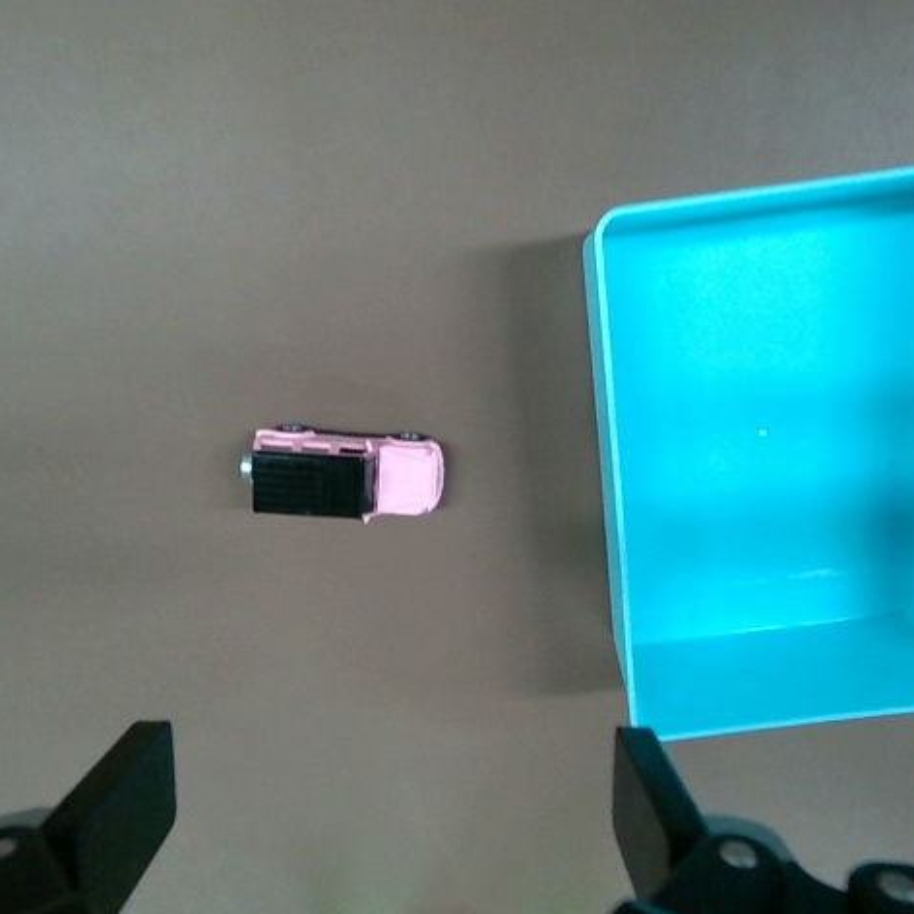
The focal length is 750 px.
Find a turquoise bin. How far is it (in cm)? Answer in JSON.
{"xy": [822, 353], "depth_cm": 48.2}
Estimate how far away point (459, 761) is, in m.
0.573
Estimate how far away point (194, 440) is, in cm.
50.2
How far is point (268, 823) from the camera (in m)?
0.591
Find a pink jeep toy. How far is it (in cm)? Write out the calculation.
Location: (301, 469)
Edges: (339, 516), (344, 433)
Size in pixels = √((344 - 339)² + (516 - 433)²) = 83 px
Real size ≈ 5.2 cm
Distance = focal length · real size / size in pixels = 750 · 5.2 / 83 = 47.0 cm
